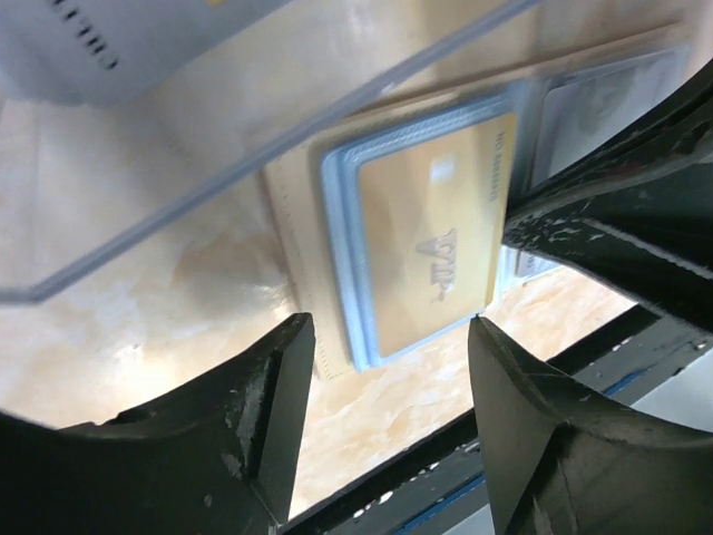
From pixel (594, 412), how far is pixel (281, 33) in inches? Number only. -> 4.0
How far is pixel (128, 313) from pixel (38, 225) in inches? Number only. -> 1.3
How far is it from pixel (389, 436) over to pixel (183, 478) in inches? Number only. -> 8.0
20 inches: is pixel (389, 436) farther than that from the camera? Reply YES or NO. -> NO.
